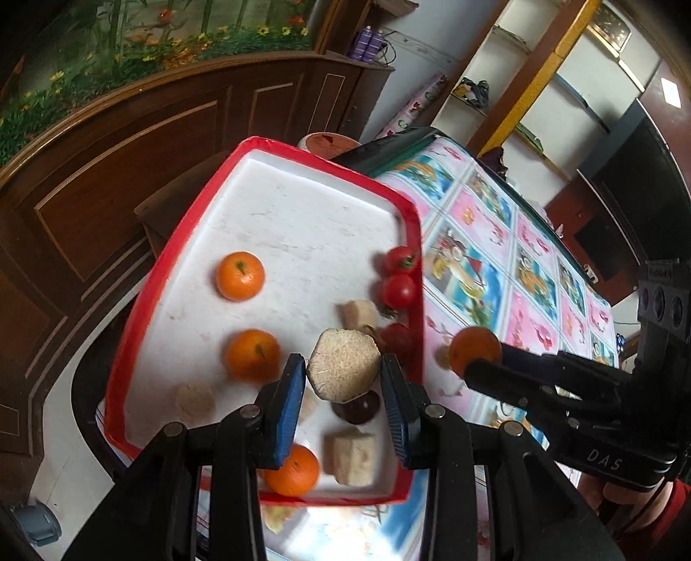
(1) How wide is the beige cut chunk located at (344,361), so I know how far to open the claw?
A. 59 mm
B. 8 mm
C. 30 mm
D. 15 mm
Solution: C.
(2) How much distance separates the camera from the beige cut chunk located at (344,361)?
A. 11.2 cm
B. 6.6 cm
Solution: A.
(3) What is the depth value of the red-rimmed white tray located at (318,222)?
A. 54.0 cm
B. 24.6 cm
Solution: B.
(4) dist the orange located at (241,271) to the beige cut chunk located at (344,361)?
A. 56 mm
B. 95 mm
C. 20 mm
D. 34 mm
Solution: B.
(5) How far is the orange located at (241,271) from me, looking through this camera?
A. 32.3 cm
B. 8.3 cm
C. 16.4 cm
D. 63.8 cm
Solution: C.
